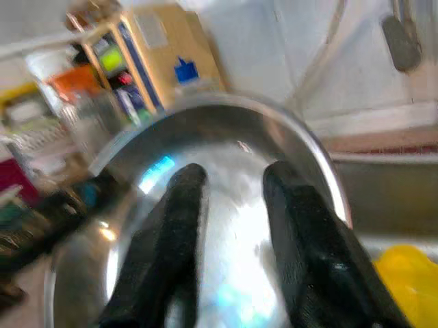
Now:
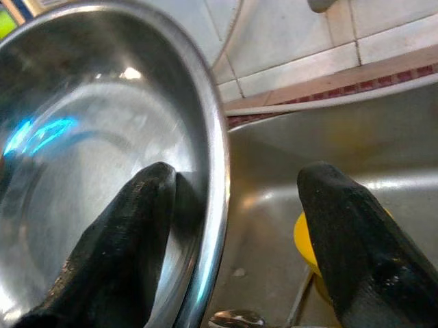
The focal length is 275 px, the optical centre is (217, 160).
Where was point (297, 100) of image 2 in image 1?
[368, 152]
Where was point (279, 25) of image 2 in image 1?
[355, 78]
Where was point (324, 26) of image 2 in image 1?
[404, 82]
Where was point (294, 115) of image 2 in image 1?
[364, 167]
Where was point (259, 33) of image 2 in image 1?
[334, 83]
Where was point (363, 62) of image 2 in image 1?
out of view
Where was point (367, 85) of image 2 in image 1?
out of view
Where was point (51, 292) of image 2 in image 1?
on the gripper
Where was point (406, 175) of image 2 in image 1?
out of view
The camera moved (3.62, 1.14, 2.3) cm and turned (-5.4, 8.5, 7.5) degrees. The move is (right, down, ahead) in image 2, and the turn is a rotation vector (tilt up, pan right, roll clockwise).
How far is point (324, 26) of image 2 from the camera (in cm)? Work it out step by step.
Match in image 1: (404, 82)
Lens distortion: small
Corrected for the turn = (404, 82) rotated by (5.4, -8.5, -7.5) degrees = (342, 40)
Parallax in x = 342 − 324 = 18 px
Pixels from centre = 342 − 217 = 125 px
Depth = (focal length × move right − pixels from centre × move ahead) ÷ parallax = (275 × 3.62 − 125 × 2.3) ÷ 18 = (995.5 − 287.5) ÷ 18 = 708 ÷ 18 = 39.3 cm
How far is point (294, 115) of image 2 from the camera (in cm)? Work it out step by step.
Match in image 1: (364, 167)
Lens distortion: small
Corrected for the turn = (364, 167) rotated by (5.4, -8.5, -7.5) degrees = (314, 126)
Parallax in x = 314 − 294 = 20 px
Pixels from centre = 314 − 217 = 97 px
Depth = (focal length × move right − pixels from centre × move ahead) ÷ parallax = (275 × 3.62 − 97 × 2.3) ÷ 20 = (995.5 − 223.1) ÷ 20 = 772.4 ÷ 20 = 38.6 cm
